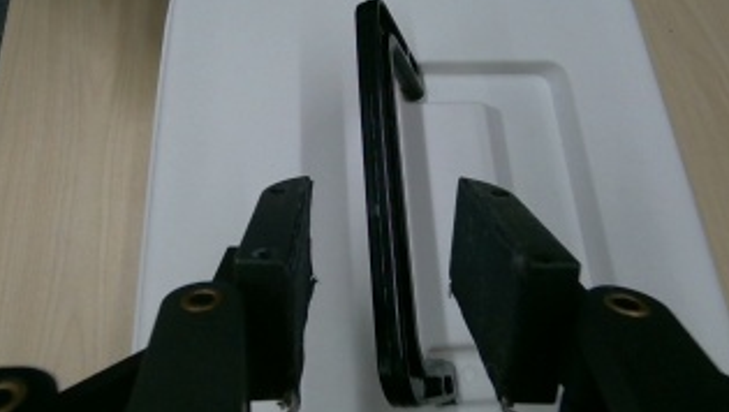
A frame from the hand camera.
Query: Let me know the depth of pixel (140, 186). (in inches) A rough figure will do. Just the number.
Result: 12
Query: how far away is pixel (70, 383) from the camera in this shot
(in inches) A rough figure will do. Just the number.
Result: 10
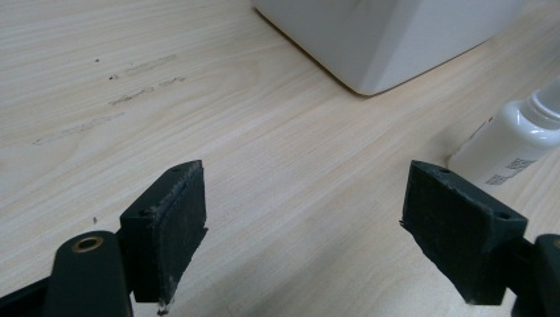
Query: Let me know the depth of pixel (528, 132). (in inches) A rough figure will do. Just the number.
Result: 5
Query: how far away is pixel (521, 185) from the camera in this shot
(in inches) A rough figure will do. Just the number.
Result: 7
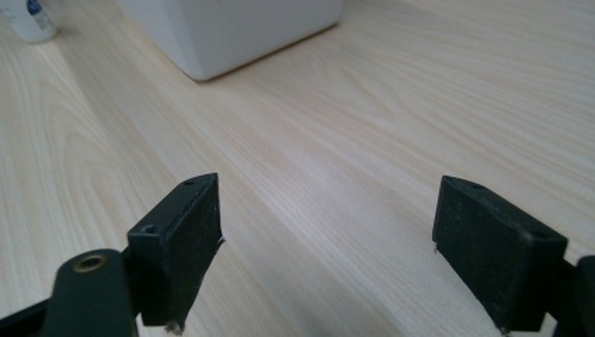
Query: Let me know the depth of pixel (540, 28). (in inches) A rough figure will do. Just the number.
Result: 10
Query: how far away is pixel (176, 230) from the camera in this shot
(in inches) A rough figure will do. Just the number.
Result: 3
